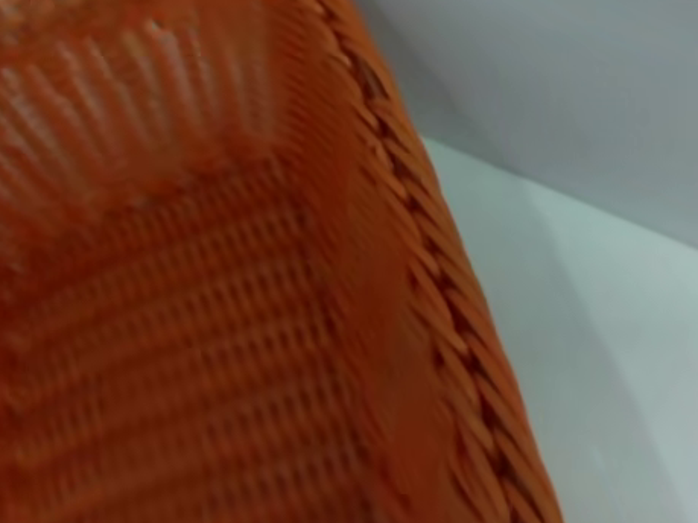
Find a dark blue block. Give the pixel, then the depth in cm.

Not visible

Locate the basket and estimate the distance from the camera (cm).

(163, 316), 36.7 cm

